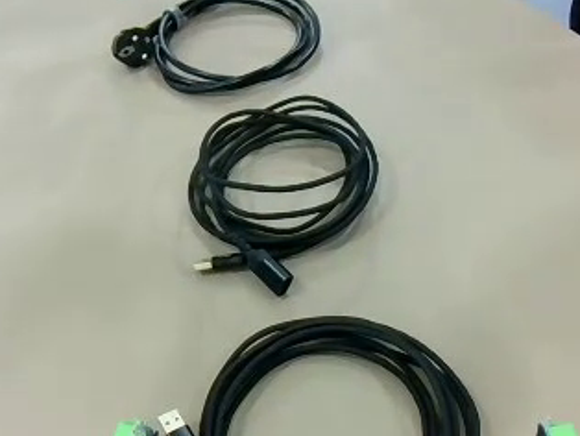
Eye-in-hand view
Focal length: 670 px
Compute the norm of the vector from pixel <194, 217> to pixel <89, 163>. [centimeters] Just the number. 12.7
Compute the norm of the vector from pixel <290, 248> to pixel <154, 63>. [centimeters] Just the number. 27.0
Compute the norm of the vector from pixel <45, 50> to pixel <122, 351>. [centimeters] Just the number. 38.9
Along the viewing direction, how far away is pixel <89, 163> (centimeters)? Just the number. 54.4
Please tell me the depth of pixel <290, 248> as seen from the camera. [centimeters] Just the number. 45.2
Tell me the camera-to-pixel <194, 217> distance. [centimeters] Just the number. 47.9
